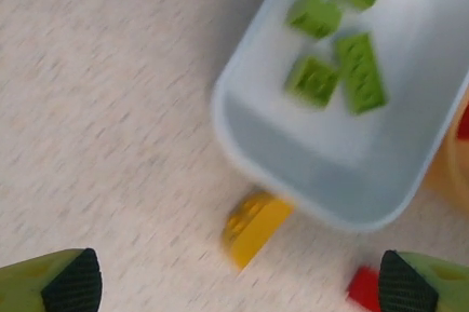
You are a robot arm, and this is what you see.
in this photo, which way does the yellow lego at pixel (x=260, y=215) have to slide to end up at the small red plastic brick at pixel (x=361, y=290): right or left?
Right

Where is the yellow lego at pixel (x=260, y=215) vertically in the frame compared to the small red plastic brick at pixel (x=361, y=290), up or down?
Up

